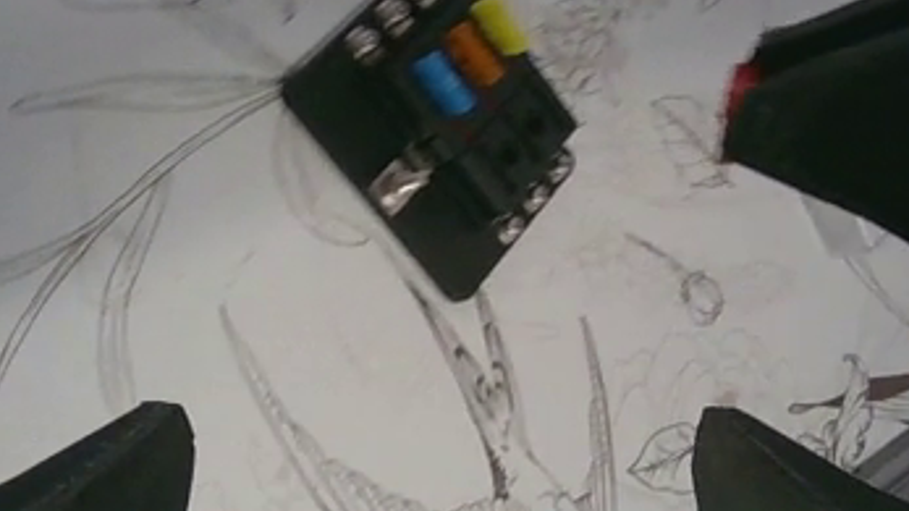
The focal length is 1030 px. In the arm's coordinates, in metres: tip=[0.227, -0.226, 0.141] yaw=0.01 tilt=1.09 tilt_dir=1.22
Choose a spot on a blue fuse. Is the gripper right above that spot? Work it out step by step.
Blue fuse: at (446, 90)
Going straight down, the gripper lands at: (124, 416)
Gap right in the image ≈ 0.079 m
Gap up in the image ≈ 0.091 m
Image right, in the arm's axes = (cos(yaw), sin(yaw)) = (cos(0.01), sin(0.01)) = (1.000, 0.010)
Image up, in the arm's axes = (-sin(yaw), cos(yaw)) = (-0.010, 1.000)
Move = gap right · image right + gap up · image up = 0.079 · (1.000, 0.010) + 0.091 · (-0.010, 1.000) = (0.078, 0.092) m
New position = tip + move = (0.227, -0.226) + (0.078, 0.092) = (0.305, -0.134) m
Length of the move = √(0.078² + 0.092²) = 0.121 m
Lined up (within 0.02 m)? 0.121 ≥ 0.02, so no
